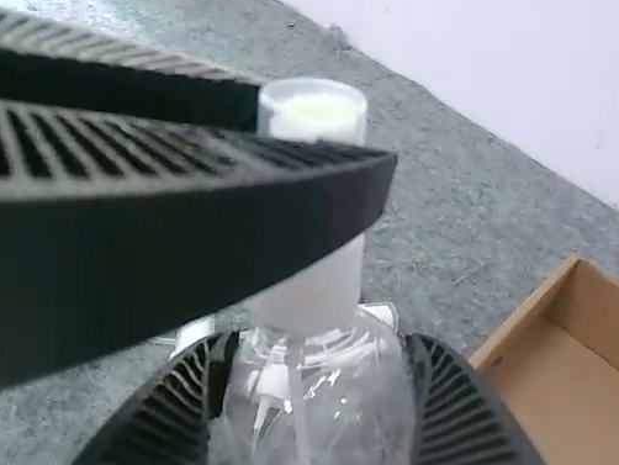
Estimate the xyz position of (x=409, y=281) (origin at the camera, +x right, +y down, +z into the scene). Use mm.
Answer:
(65, 32, 355)

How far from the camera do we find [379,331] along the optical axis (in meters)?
0.12

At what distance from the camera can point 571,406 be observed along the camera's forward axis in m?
0.31

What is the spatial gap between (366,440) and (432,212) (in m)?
0.30

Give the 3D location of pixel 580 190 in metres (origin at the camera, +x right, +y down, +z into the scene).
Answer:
(0.235, -0.036, 0.471)

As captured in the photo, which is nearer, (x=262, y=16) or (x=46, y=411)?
(x=46, y=411)

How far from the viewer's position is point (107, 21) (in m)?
0.52

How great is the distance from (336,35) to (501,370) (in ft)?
1.27

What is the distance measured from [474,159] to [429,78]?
0.359 feet

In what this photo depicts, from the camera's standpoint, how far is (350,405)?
118 mm

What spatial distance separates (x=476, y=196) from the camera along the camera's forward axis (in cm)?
43.5

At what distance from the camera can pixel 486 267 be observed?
0.38 metres

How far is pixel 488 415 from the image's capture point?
9.7 cm

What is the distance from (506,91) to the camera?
0.48 metres

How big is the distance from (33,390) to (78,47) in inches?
8.73

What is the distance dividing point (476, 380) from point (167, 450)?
58 millimetres

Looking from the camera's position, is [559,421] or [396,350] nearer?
[396,350]

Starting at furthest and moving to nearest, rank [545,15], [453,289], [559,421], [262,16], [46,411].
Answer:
[262,16] → [545,15] → [453,289] → [559,421] → [46,411]

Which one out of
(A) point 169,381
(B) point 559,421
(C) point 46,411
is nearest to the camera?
(A) point 169,381

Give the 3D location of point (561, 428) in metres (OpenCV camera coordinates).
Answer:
(0.139, 0.108, 0.300)

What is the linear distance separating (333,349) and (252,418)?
2.3 centimetres

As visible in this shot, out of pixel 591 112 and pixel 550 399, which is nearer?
pixel 550 399

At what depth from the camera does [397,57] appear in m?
0.55
